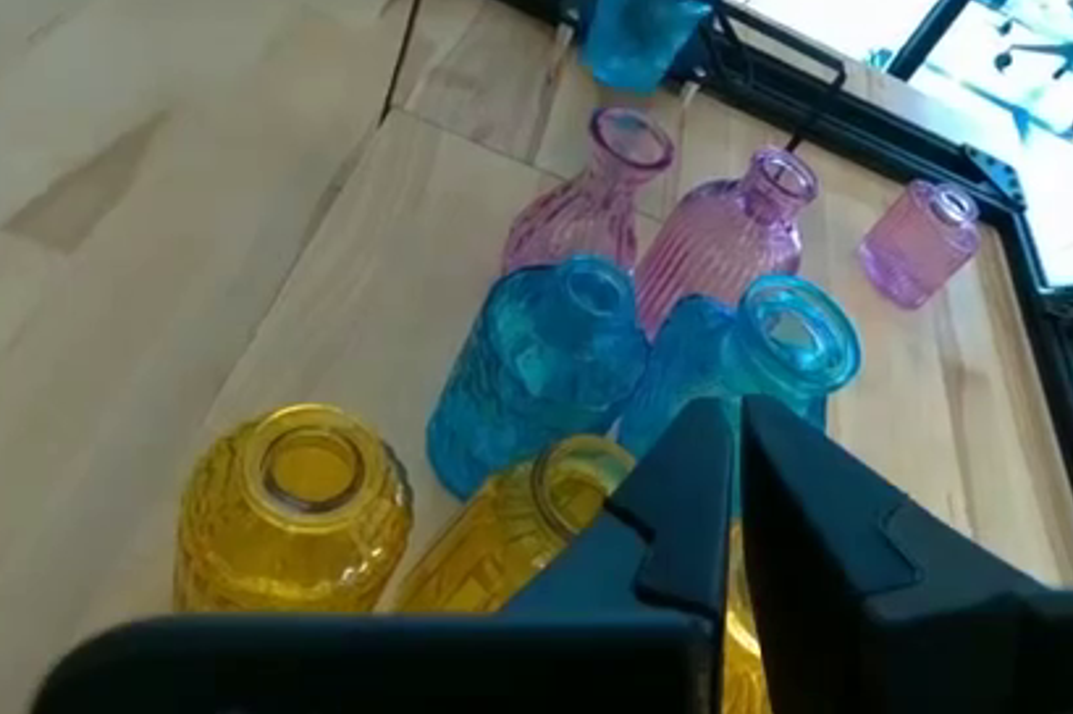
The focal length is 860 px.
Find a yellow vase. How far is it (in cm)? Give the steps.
Position in the image: (300, 500)
Opposite edges: (182, 507), (410, 507)
Size in the image = 410 - 182 = 228 px
True size ≈ 5.8 cm
Distance from the camera = focal length × true size / size in the image = 860 × 5.8 / 228 = 21.9 cm
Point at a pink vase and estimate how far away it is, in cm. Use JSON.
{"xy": [578, 219], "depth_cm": 36.0}
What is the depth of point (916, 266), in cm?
60.8
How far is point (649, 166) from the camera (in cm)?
34.2
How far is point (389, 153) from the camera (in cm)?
43.7
